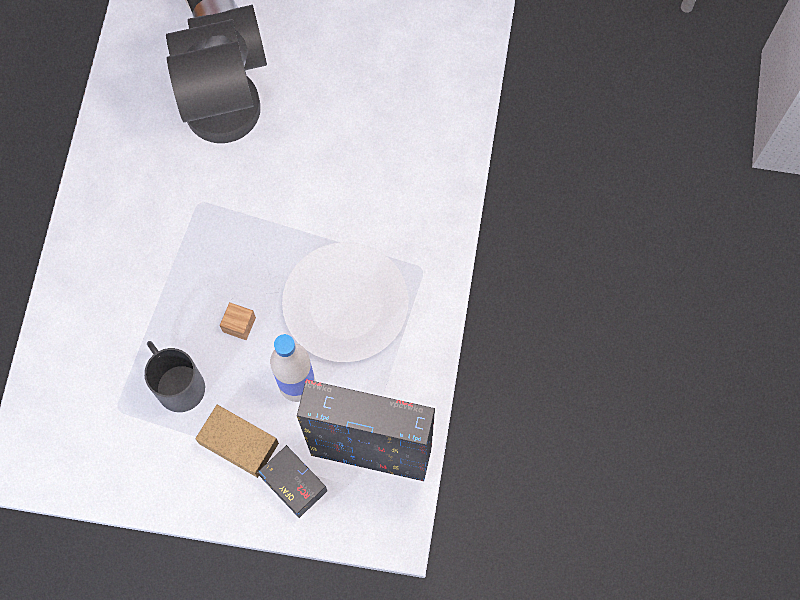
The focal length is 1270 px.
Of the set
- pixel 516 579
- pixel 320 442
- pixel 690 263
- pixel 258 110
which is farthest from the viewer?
pixel 690 263

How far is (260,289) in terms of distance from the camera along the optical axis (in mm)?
2115

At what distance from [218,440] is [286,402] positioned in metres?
0.13

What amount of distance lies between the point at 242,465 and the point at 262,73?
706mm

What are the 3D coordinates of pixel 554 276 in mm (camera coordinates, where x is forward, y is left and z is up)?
(2776, -337, 51)

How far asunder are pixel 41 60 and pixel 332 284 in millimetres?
1222

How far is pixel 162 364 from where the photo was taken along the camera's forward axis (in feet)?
6.65

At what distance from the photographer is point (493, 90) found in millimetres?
2227

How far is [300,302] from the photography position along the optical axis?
6.878 ft

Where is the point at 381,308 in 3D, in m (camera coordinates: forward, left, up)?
(2.099, 0.030, -0.014)

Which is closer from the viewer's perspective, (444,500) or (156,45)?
(156,45)

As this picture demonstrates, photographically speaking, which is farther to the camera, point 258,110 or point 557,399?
point 557,399

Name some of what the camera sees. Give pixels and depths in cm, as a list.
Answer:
- box (366, 429): 175.1 cm
- bottle (290, 367): 189.7 cm

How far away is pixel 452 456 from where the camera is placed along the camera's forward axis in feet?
8.70

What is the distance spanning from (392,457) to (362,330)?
0.913 ft

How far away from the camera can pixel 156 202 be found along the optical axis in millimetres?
2165

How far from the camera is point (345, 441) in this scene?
1.85 meters

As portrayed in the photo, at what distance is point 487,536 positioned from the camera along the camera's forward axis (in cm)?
260.1
